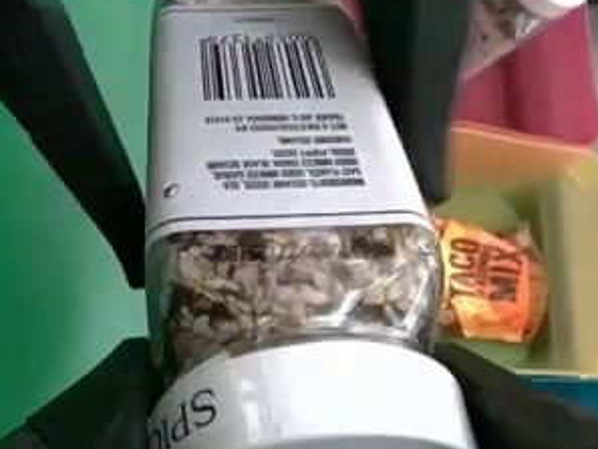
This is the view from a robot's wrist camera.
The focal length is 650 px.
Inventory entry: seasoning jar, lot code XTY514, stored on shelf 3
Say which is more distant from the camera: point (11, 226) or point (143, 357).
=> point (11, 226)
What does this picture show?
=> A clear jar of seasoning with a white lid is seen upside down between dark gripper fingers, with a green surface on the left and colorful bins, one holding an orange taco mix packet, on the right.
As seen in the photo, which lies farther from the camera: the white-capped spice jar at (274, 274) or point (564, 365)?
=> point (564, 365)
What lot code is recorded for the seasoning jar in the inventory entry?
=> XTY514
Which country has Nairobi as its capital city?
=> Nairobi is the capital city of Kenya.
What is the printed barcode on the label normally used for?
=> It is scanned to identify the product, usually at a checkout.
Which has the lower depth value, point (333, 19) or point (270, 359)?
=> point (270, 359)
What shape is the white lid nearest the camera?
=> Round, like a short cylinder
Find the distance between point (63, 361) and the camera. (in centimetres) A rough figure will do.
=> 30 centimeters
